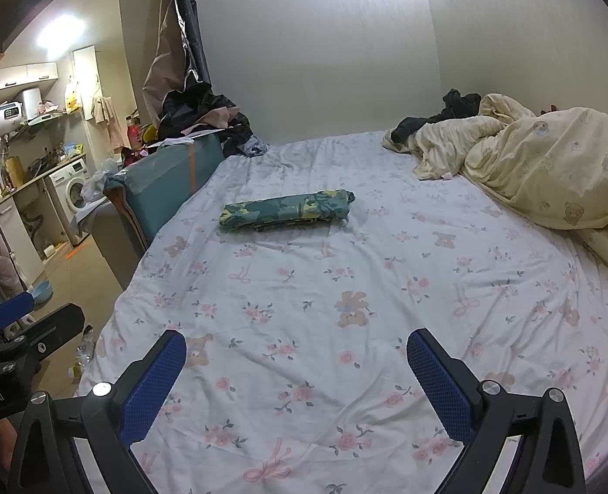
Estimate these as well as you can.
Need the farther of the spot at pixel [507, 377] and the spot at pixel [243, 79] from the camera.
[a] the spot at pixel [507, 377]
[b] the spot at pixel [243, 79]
b
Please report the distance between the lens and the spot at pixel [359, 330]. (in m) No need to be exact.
0.4 meters
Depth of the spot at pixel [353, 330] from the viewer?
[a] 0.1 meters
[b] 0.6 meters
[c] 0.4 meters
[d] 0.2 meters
c
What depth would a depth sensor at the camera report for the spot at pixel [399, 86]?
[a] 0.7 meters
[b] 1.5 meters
b
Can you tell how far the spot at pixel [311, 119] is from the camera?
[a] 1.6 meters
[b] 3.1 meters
a
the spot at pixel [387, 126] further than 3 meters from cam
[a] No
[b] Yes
a
